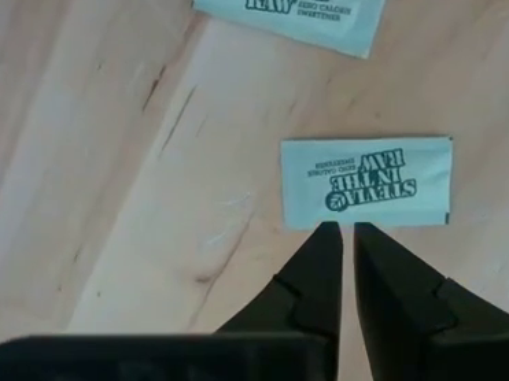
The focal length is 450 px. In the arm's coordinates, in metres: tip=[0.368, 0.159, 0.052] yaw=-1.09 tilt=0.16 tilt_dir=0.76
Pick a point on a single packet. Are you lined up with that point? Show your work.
Single packet: pixel (367, 182)
Where the gripper would land: (346, 189)
Offset right in the image ≈ 0.007 m
Offset up in the image ≈ 0.002 m
Image right, in the arm's axes = (cos(yaw), sin(yaw)) = (cos(-1.09), sin(-1.09)) = (0.462, -0.887)
Image up, in the arm's axes = (-sin(yaw), cos(yaw)) = (0.887, 0.462)
Move = offset right · image right + offset up · image up = 0.007 · (0.462, -0.887) + 0.002 · (0.887, 0.462) = (0.005, -0.005) m
New position = tip + move = (0.368, 0.159) + (0.005, -0.005) = (0.373, 0.154) m
Distance to move = √(0.005² + (-0.005)²) = 0.007 m
Lined up (within 0.02 m)? 0.007 < 0.02, so yes
